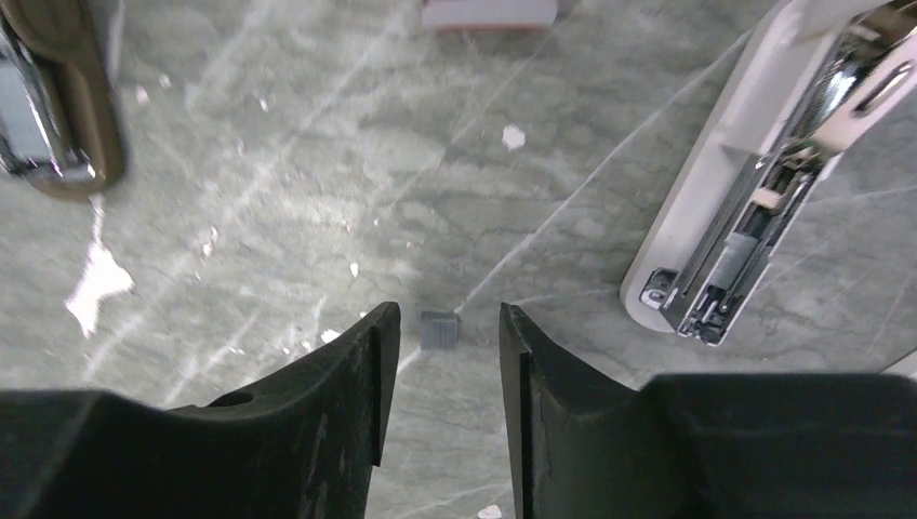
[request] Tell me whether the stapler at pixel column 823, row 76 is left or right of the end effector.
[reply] right
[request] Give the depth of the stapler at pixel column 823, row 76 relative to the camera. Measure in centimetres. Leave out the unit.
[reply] 11.1
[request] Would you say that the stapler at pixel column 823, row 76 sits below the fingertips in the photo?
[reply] no
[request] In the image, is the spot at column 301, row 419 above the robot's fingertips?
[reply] no
